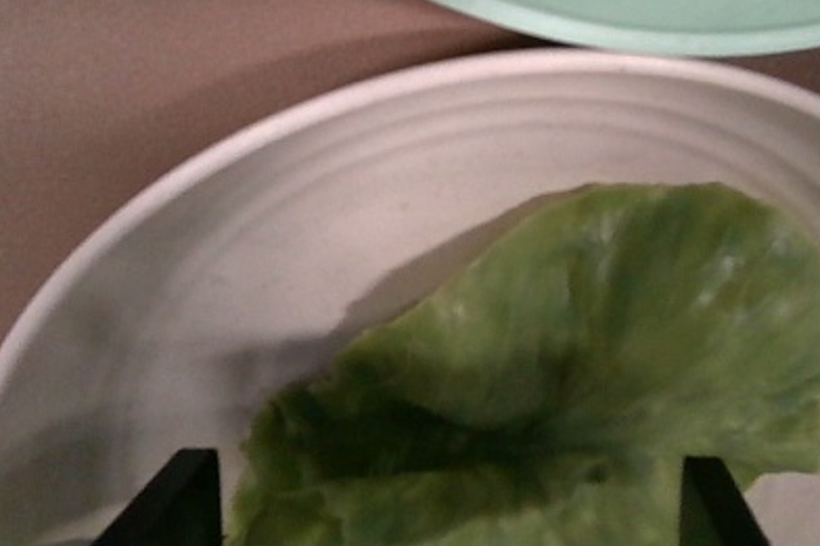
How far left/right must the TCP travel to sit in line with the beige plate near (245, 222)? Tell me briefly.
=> 0.030 m left, approximately.
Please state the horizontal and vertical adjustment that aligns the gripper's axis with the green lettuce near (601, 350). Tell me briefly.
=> The offset is 0.029 m right and 0.034 m up.
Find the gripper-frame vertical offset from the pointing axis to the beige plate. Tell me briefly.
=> About 0.060 m up.
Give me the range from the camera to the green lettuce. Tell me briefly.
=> Roughly 0.150 m from the viewpoint.
